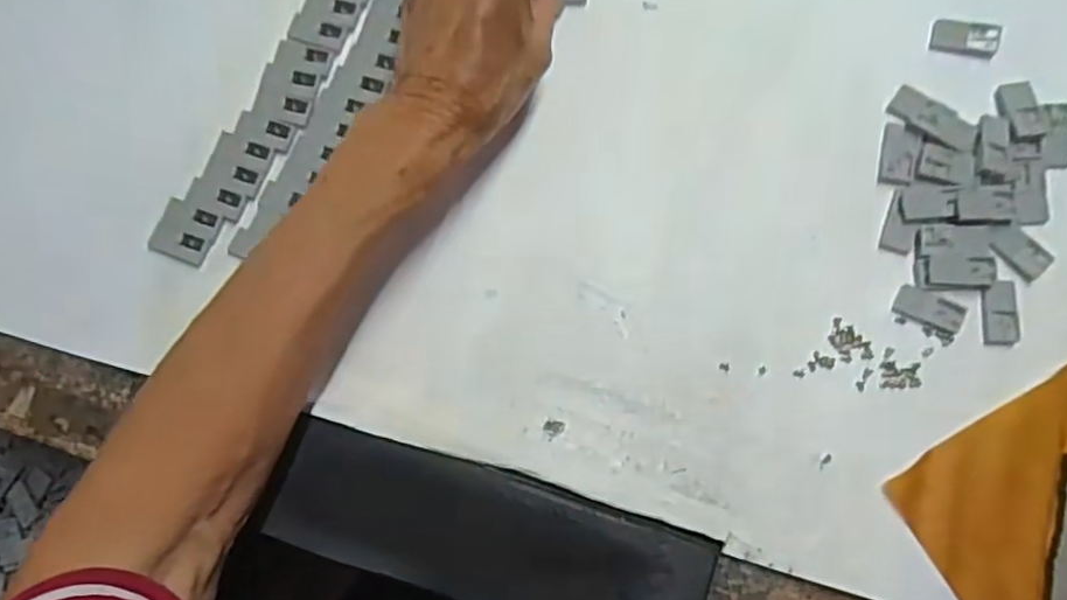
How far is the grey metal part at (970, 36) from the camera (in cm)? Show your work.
Endpoints: (930, 33), (1000, 43)
Physical size ≈ 3.2 cm
Apparent size = √((1000 − 930)² + (43 − 33)²) = 71 px
Focal length ≈ 730 px
Depth = focal length × physical size / apparent size = 730 × 3.2 / 71 = 32.9 cm
